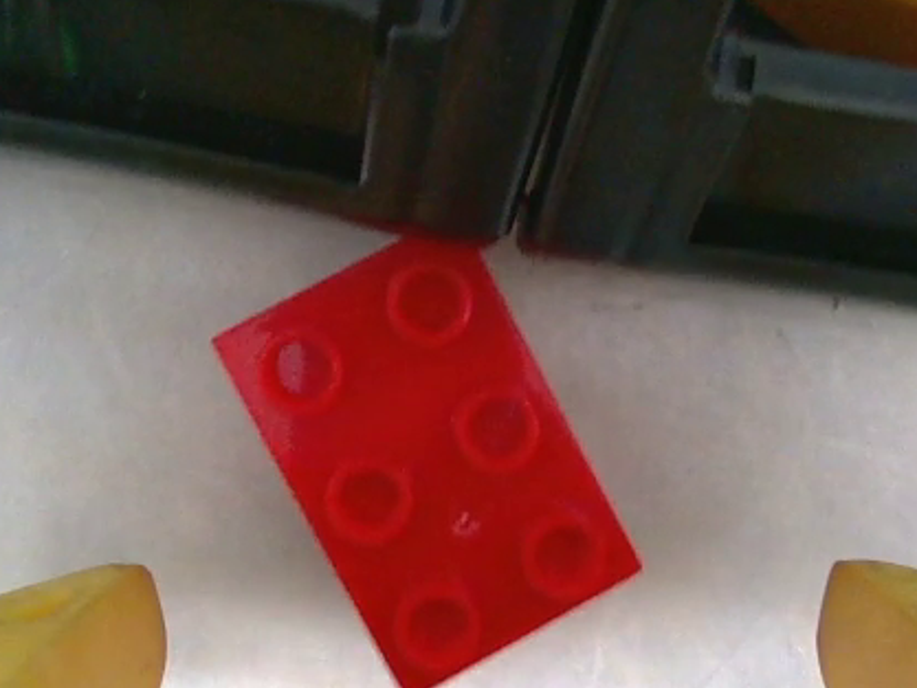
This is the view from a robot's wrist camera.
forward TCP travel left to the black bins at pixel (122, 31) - 1.1cm
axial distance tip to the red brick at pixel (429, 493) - 1.0cm
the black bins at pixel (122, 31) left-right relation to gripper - left
